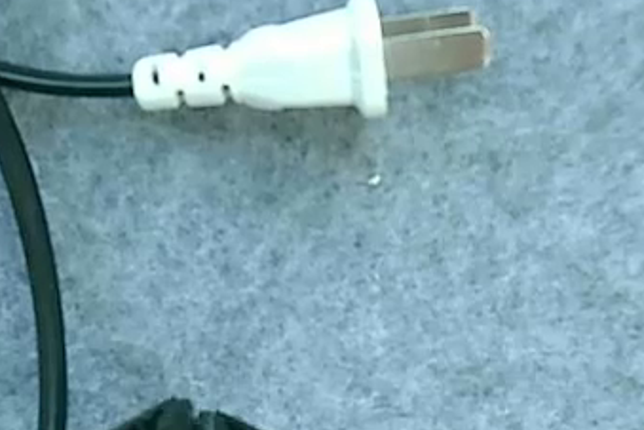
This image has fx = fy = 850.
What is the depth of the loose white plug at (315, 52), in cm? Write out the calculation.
Actual size ~ 4.7 cm
Edge pixels: (189, 49), (489, 57)
Size in the image = sqrt((489 - 189)**2 + (57 - 49)**2) = 300 px
Distance = focal length * actual size / size in the image = 850 * 4.7 / 300 = 13.3 cm
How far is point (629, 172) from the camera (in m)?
0.151
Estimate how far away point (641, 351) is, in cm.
15.6
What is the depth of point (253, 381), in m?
0.156
